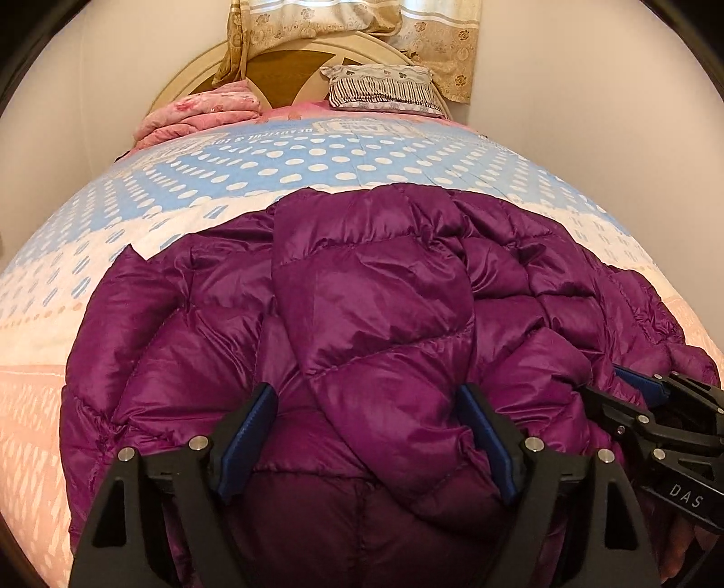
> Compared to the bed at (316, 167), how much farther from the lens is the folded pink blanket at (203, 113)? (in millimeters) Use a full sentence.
How much farther the folded pink blanket at (203, 113) is than the bed at (316, 167) from the camera: 406 mm.
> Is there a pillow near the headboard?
Yes, there is.
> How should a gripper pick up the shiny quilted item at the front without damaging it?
Pinch a fold gently and lift slowly.
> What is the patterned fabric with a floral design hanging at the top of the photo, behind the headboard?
It is a curtain.
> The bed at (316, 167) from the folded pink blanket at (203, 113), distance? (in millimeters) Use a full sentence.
The bed at (316, 167) and the folded pink blanket at (203, 113) sit about 922 mm from each other.
